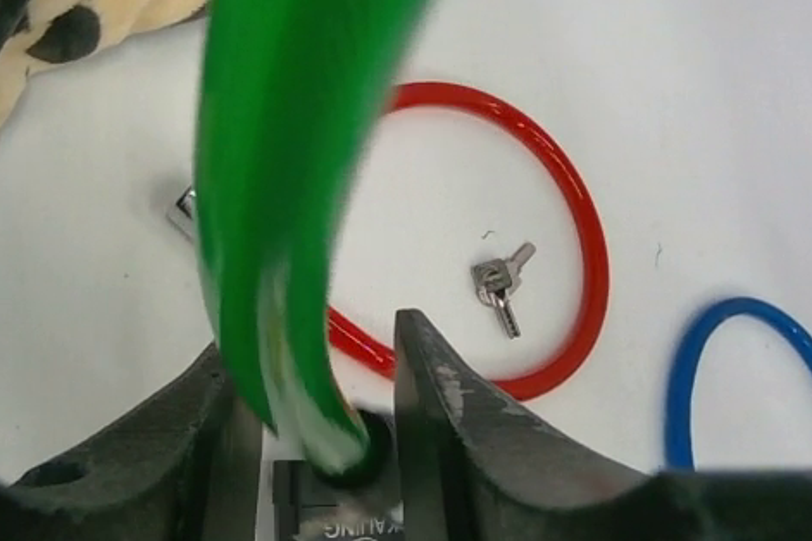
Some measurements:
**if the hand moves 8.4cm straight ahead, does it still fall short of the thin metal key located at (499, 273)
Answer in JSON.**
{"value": true}

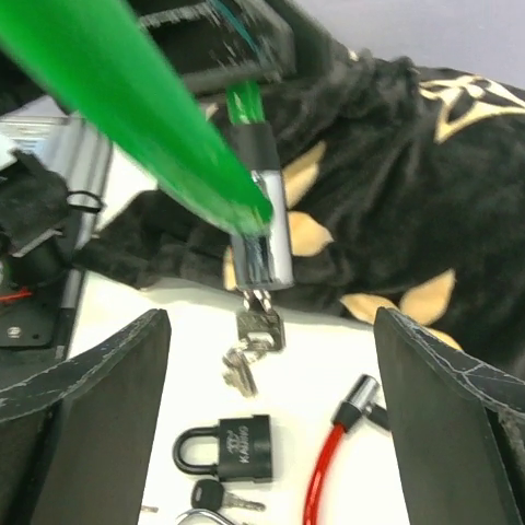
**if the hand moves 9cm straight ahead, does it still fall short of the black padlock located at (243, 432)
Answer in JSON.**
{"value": false}

